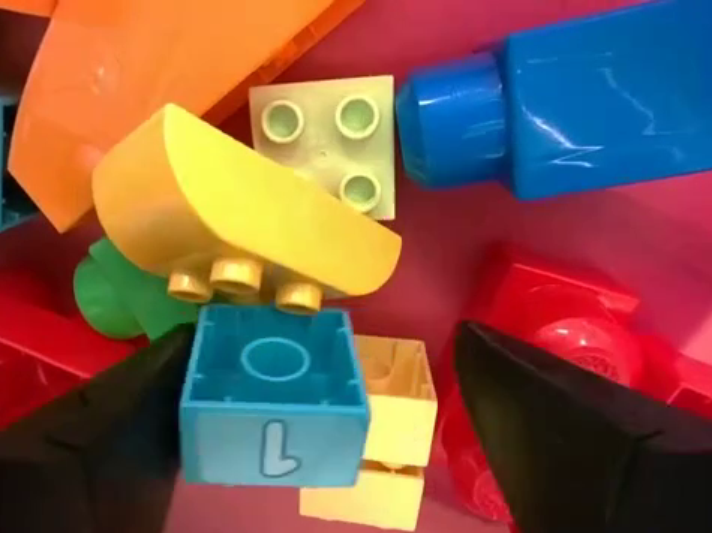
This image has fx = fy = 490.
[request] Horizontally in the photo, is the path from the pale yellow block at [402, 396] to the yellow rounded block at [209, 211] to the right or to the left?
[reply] Left.
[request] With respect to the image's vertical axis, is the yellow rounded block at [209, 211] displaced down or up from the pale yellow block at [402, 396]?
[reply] Up.
